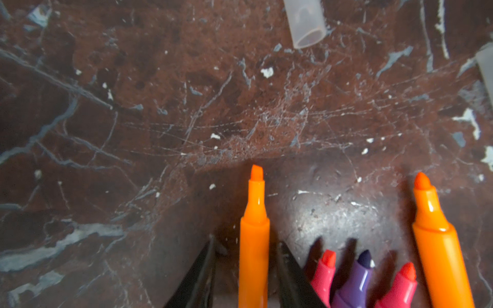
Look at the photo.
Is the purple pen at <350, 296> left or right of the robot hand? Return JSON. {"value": "right"}
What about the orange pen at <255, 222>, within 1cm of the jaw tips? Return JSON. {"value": false}
